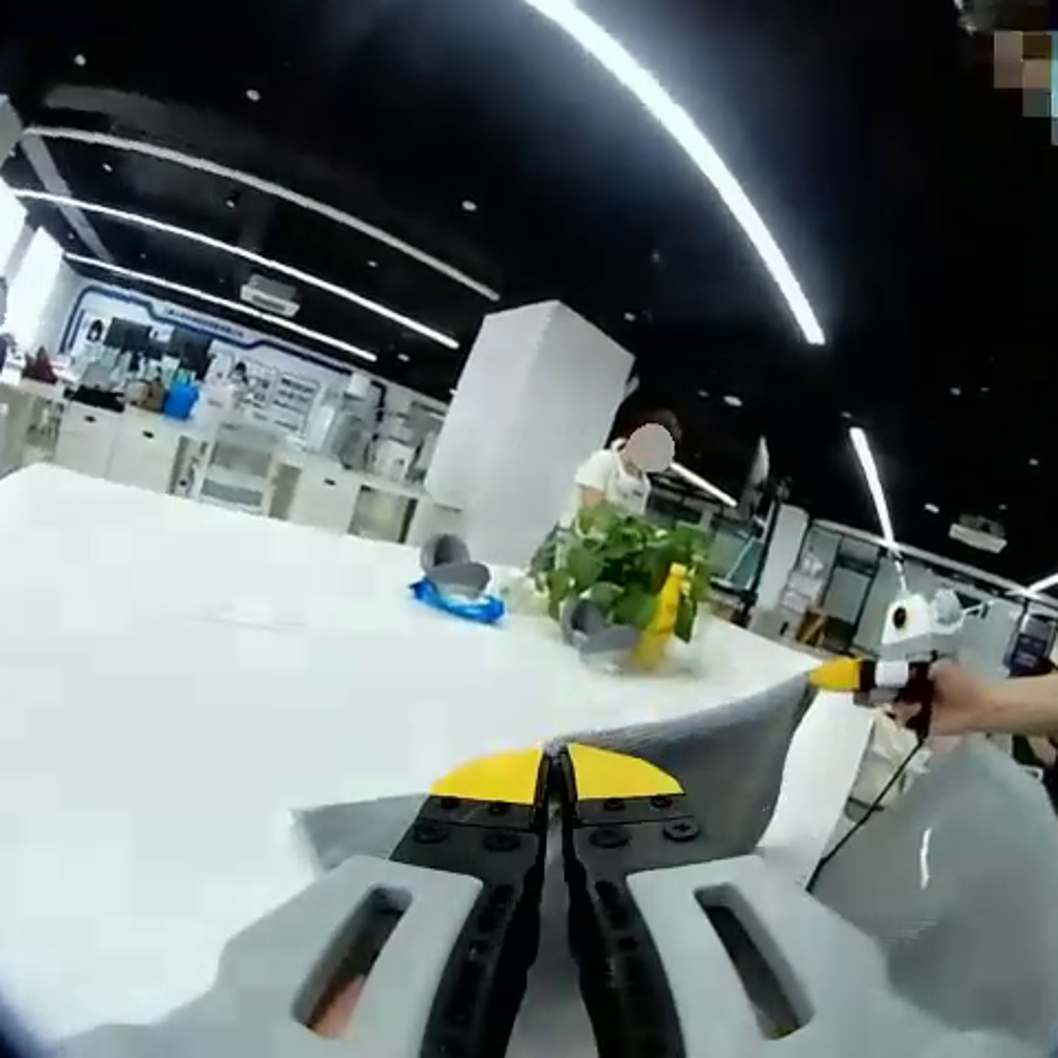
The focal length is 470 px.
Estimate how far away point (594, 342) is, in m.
3.843
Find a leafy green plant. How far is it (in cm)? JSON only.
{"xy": [616, 556], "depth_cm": 88.3}
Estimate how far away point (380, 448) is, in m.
3.621
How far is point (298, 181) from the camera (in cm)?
232.2
